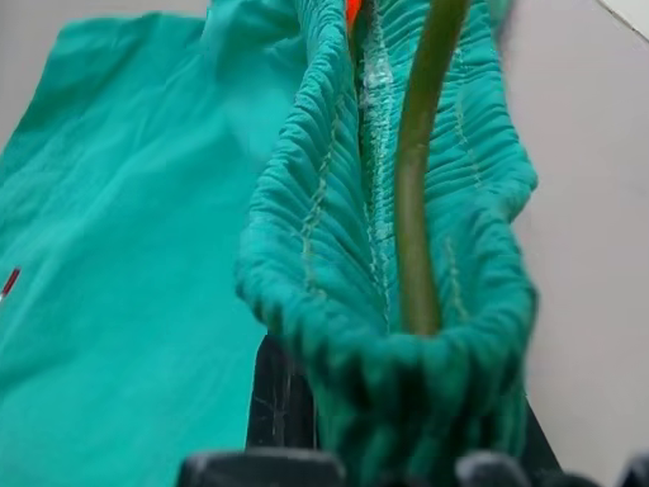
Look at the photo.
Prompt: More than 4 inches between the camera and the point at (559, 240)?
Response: Yes.

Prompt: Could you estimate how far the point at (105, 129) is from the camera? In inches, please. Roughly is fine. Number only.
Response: 9

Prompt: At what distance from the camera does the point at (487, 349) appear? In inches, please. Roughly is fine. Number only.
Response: 3

